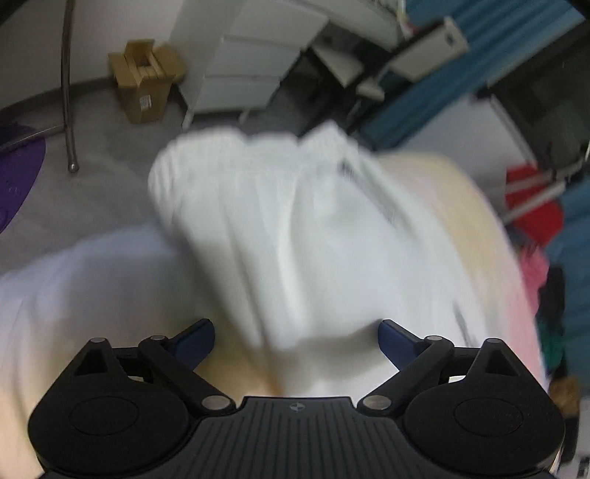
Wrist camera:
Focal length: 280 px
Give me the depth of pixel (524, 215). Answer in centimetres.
Around 106.3 cm.
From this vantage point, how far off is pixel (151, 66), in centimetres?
Around 77.9 cm.
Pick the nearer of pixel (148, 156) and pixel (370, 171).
Pixel (370, 171).
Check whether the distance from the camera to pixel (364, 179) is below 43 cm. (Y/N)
Y.
